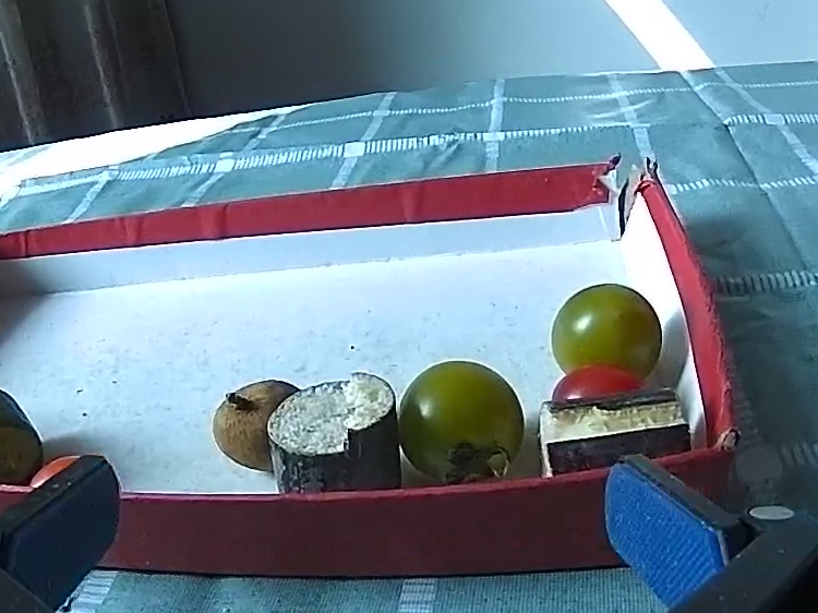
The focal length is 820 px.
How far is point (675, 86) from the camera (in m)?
0.569
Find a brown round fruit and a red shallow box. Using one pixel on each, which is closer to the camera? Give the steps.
Brown round fruit: pixel (241, 421), depth ≈ 23.2 cm
Red shallow box: pixel (120, 327), depth ≈ 33.9 cm
Comparison: 23.2 < 33.9
Closer to the camera: brown round fruit
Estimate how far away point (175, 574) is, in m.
0.205
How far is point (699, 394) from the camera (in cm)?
20.8
